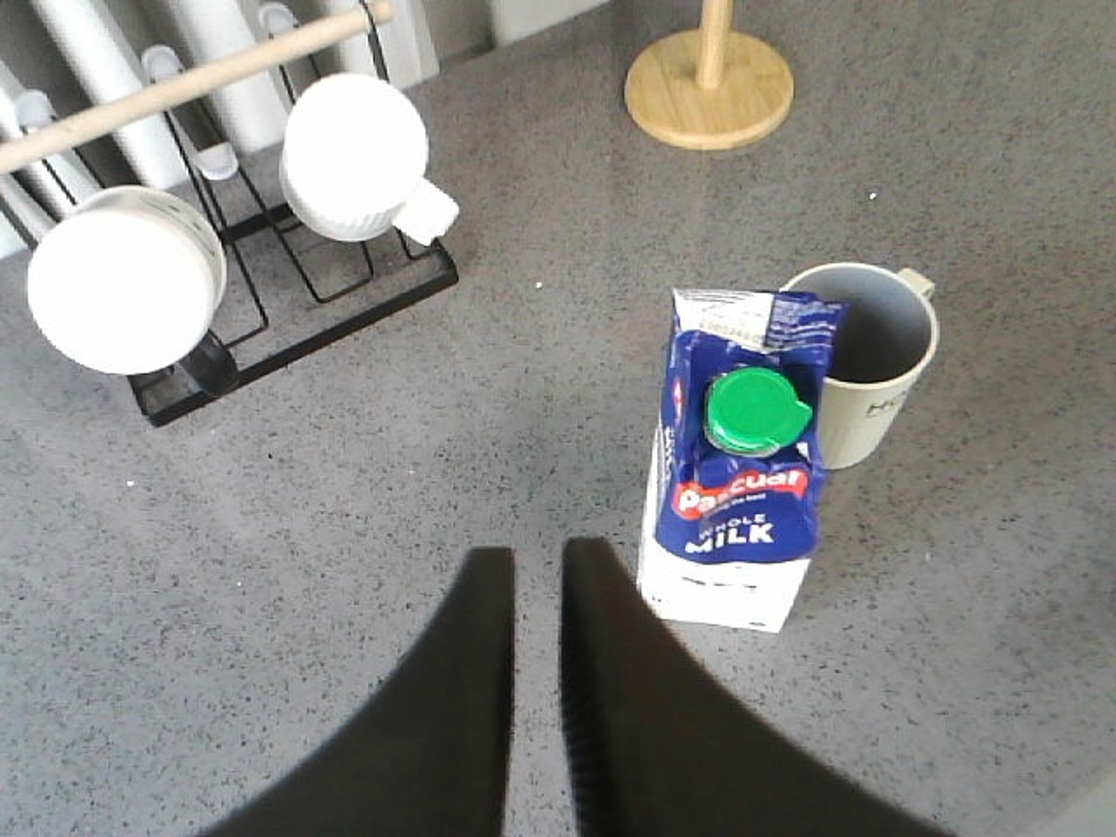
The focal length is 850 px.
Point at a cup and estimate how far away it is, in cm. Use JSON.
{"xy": [864, 358], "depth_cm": 50.7}
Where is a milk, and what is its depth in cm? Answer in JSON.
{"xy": [741, 461], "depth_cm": 32.0}
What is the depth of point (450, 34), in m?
0.74
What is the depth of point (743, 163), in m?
0.66
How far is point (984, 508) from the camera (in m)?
0.49
